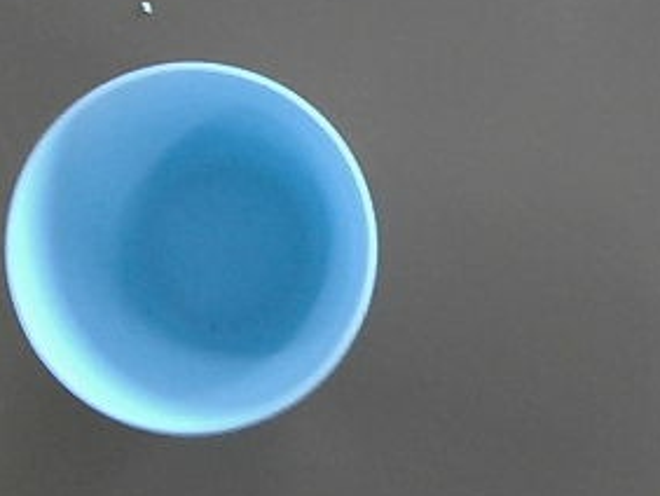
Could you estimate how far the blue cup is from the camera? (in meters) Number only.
0.299
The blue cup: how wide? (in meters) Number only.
0.077
